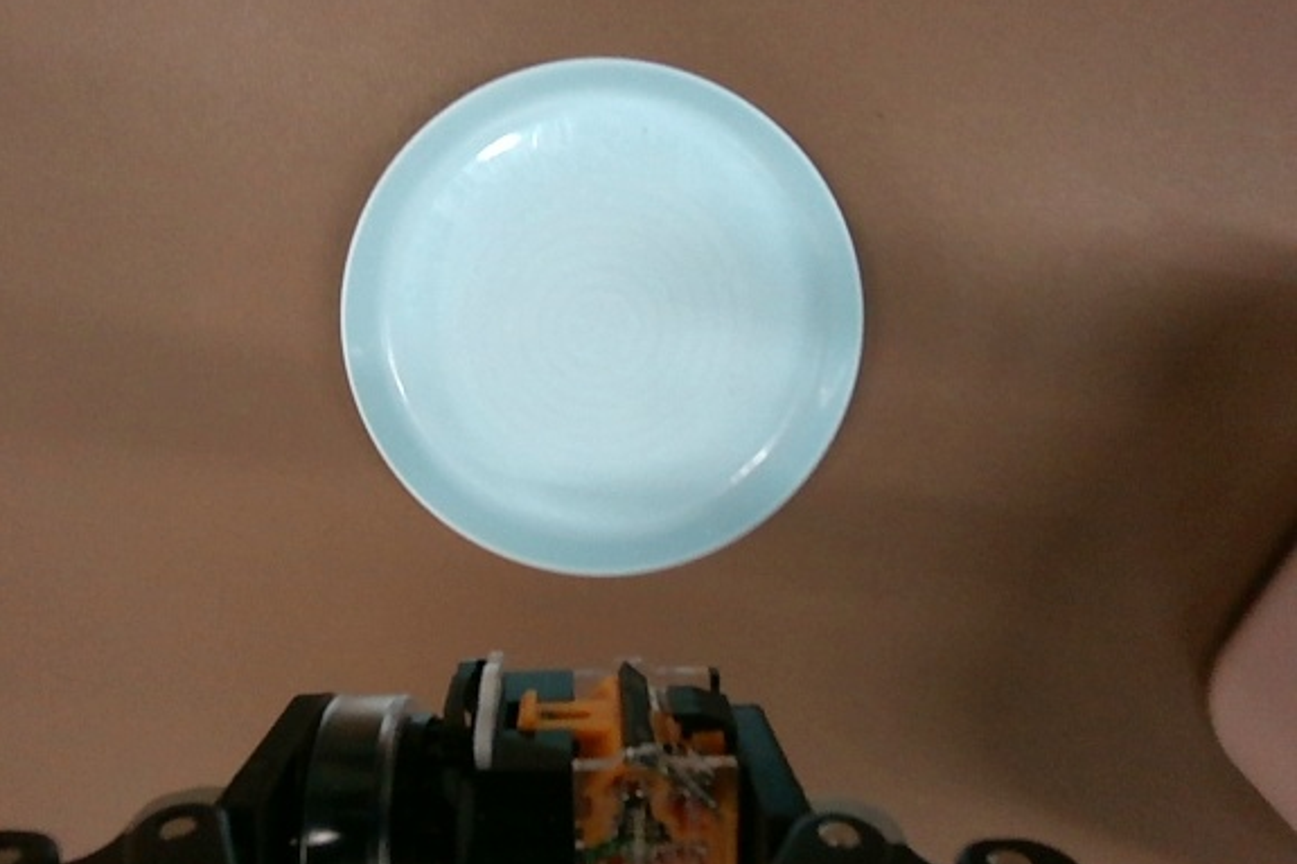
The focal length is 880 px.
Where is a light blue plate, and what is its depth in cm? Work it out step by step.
Location: (603, 301)
Endpoints: (343, 316), (860, 316)
Size in pixels = 860 - 343 = 517 px
Real size ~ 18.7 cm
Distance = focal length * real size / size in pixels = 880 * 18.7 / 517 = 31.8 cm
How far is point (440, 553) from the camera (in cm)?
36.1
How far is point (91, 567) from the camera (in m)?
0.37
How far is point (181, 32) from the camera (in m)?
0.30
